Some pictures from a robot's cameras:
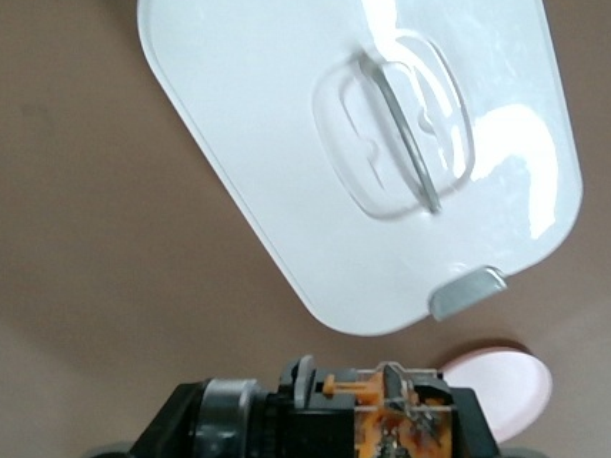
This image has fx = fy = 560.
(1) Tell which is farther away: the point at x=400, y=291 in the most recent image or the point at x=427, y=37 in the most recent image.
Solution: point at x=400, y=291 in the most recent image
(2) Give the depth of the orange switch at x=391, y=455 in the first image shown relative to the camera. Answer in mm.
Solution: 127
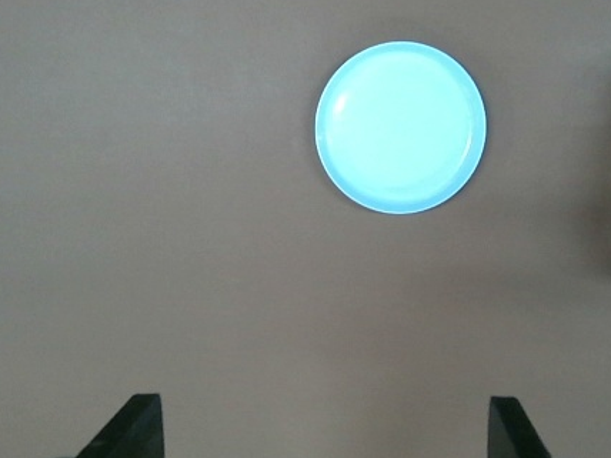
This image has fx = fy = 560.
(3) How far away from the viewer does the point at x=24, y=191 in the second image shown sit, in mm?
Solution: 682
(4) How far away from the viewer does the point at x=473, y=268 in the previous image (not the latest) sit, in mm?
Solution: 431
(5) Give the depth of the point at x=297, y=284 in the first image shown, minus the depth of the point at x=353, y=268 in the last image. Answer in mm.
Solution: -228
